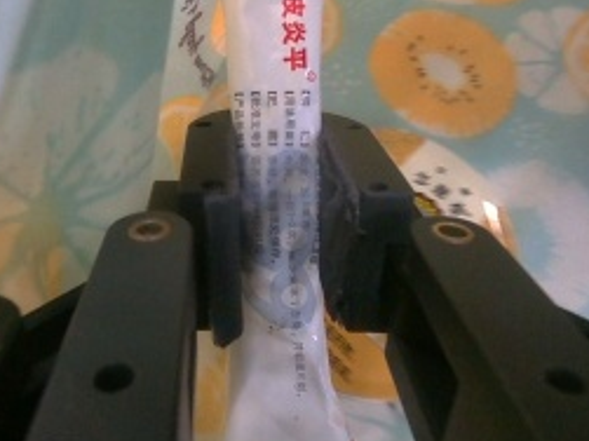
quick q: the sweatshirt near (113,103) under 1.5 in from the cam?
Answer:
The camera can't see the sweatshirt from here.
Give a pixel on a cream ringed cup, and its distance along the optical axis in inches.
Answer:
I don't see the cream ringed cup anywhere in the frame.
